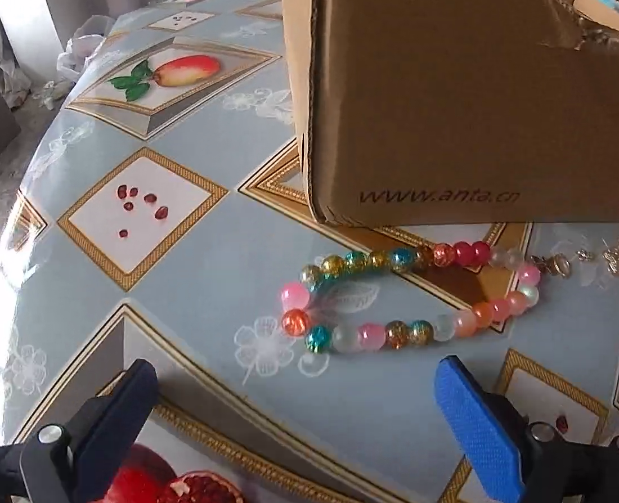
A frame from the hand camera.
Say the depth of point <588, 227>.
A. 4 inches B. 6 inches C. 2 inches D. 10 inches
Answer: B. 6 inches
the depth at point <198, 51>?
A. 6 inches B. 10 inches
Answer: B. 10 inches
distance from camera to point <275, 501>?
A. 2 inches B. 1 inch C. 4 inches D. 7 inches
Answer: C. 4 inches
